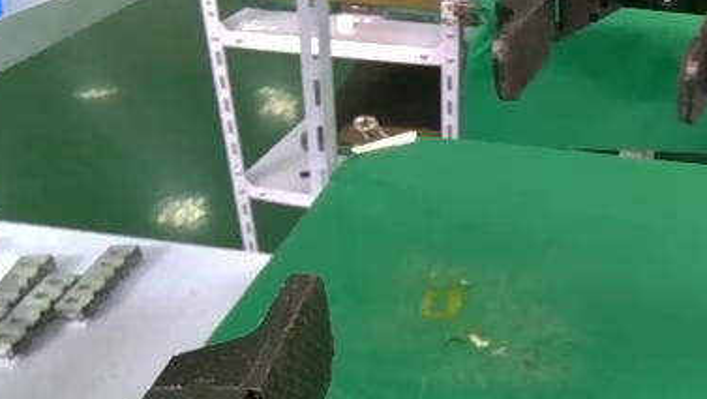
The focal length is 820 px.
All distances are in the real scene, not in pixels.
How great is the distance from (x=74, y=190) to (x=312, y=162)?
1.772 metres

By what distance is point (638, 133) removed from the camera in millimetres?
1291

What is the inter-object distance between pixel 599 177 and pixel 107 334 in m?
0.491

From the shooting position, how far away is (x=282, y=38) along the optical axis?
58.79 inches

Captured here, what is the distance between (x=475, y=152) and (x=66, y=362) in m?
0.431

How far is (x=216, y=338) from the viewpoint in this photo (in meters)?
0.630

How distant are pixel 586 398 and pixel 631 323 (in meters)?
0.093

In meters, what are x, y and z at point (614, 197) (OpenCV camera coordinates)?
(0.252, -0.003, 0.760)

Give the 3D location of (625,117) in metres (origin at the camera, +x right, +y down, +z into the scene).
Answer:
(0.444, -0.137, 1.286)

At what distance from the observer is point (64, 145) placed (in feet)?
8.843

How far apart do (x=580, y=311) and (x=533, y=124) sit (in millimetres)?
757

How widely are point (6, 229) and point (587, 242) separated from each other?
2.110ft

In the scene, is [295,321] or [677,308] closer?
[295,321]

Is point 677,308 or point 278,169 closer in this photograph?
point 677,308

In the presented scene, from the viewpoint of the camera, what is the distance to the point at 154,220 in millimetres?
2297

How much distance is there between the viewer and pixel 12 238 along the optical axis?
3.165ft

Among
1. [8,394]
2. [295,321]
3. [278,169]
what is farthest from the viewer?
[278,169]

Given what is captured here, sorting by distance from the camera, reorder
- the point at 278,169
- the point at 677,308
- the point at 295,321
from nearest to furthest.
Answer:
1. the point at 295,321
2. the point at 677,308
3. the point at 278,169

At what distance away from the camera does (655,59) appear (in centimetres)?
123.9

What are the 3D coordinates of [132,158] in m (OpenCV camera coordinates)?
(-0.628, -0.117, 2.607)

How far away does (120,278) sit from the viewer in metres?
0.885

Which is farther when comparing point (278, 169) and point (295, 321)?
point (278, 169)

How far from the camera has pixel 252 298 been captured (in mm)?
662
